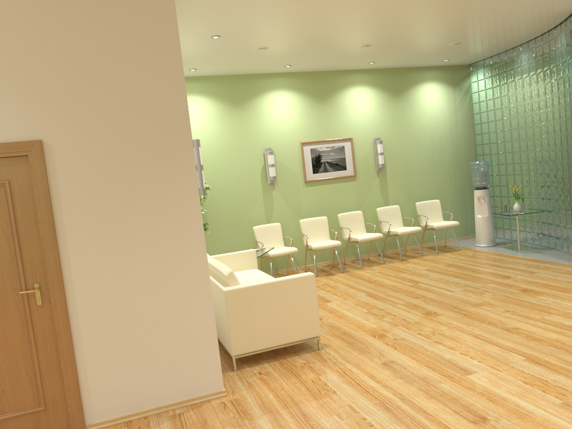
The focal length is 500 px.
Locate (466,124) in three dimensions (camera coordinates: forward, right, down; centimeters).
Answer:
(958, 348, -174)

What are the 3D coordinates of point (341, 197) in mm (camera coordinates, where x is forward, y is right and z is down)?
(8752, 982, -301)

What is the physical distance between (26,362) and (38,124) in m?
1.66

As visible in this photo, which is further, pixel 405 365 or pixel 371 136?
pixel 371 136

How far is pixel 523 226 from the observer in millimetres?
8696

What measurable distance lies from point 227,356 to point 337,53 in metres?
4.73

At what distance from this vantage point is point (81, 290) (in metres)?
3.56

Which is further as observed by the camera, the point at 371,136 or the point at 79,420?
the point at 371,136

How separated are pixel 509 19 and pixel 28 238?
245 inches

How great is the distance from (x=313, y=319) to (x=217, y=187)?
3884 mm

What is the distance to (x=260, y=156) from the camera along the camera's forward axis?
323 inches

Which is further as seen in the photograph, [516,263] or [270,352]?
[516,263]

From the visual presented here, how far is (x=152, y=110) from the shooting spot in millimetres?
3665

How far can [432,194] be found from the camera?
30.8 ft

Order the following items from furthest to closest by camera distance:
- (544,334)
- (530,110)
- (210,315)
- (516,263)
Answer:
(530,110)
(516,263)
(544,334)
(210,315)

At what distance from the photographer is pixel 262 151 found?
823cm

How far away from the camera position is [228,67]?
294 inches

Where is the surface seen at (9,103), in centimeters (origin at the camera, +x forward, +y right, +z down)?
(335, -187, -75)

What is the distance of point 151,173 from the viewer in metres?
3.68

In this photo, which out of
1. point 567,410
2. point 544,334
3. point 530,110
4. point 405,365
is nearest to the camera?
point 567,410

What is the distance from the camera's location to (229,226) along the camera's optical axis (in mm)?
8102

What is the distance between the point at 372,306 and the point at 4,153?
4.18 meters

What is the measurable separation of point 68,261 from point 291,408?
6.30ft
